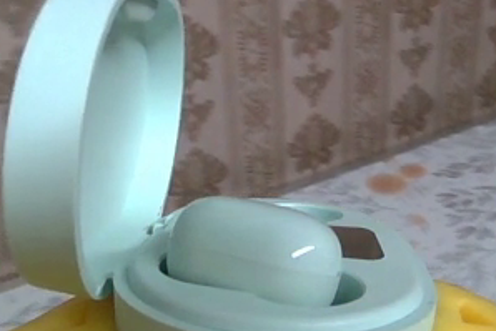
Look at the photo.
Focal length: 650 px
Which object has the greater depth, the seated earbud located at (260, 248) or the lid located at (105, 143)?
the lid
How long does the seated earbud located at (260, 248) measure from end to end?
2.0 cm
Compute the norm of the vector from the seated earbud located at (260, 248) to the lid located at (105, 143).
3.7 cm
